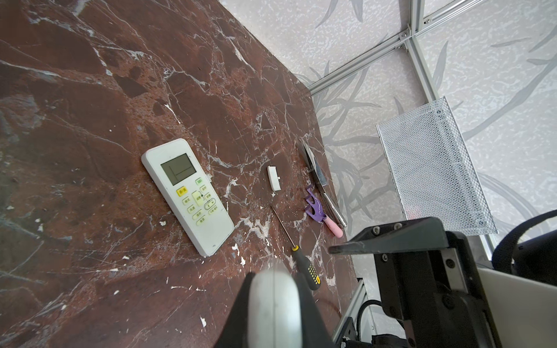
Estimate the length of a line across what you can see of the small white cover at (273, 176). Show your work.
Actual span ≈ 5.0 cm
Edges: (271, 166), (277, 191)
Span in the image = √((277 - 271)² + (191 - 166)²) = 26 px
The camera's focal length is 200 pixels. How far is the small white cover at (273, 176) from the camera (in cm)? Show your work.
Depth = focal length · actual span / span in the image = 200 · 5.0 / 26 = 38.5 cm
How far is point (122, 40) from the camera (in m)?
0.23
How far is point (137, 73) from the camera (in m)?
0.23
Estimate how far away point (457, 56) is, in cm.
59.8
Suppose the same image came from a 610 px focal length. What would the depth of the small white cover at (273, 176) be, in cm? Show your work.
Depth = focal length · actual span / span in the image = 610 · 5.0 / 26 = 117.3 cm
